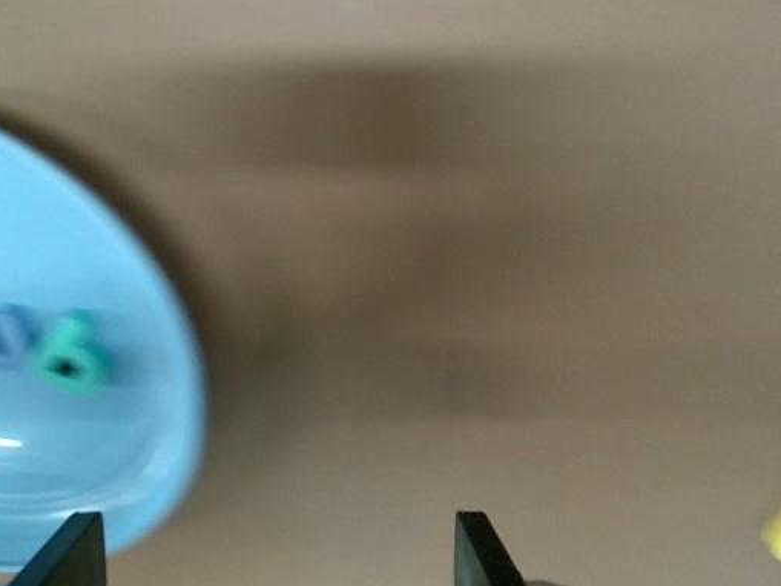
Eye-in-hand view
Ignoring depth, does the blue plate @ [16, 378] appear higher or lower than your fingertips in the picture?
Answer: Higher.
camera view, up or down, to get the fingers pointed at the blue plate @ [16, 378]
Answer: Up.
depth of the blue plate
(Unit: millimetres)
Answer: 231mm.
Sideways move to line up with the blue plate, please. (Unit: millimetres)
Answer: Left by 108mm.
